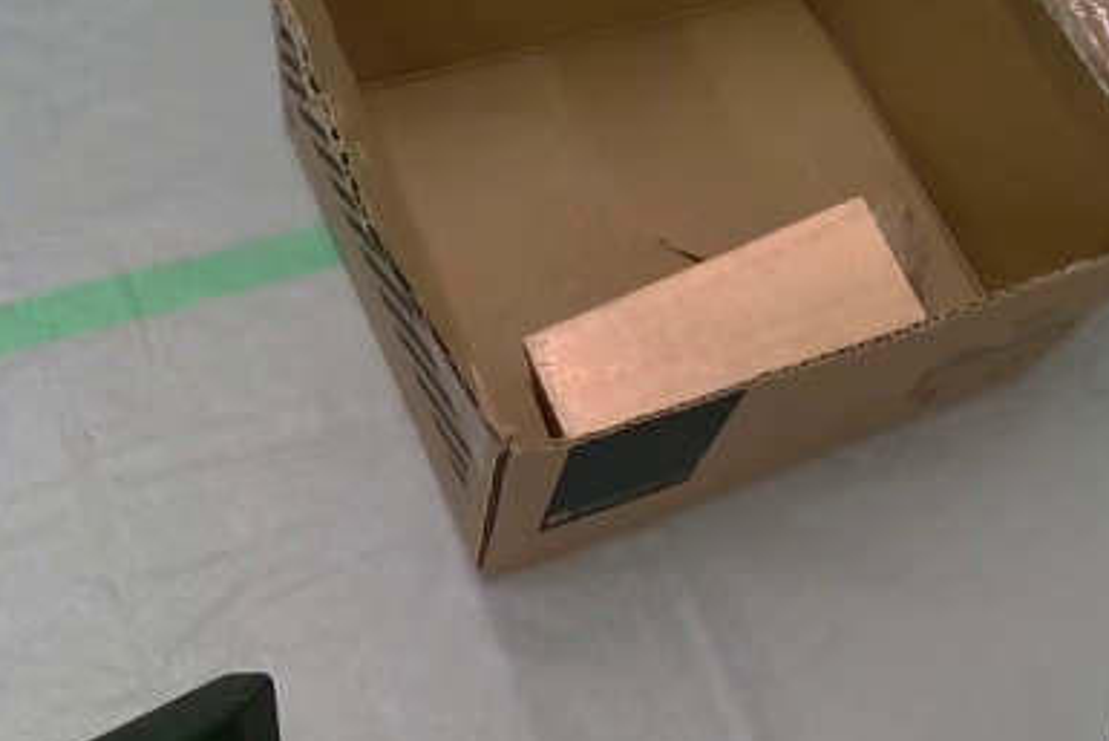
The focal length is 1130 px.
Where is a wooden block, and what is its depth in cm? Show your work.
Pixel: (813, 289)
Endpoints: (543, 388), (894, 258)
Size in the image = √((894 − 543)² + (388 − 258)²) = 374 px
Actual size ≈ 12.2 cm
Distance = focal length × actual size / size in the image = 1130 × 12.2 / 374 = 36.9 cm
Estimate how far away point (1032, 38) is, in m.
0.375
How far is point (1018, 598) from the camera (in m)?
0.406
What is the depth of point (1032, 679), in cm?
39.7
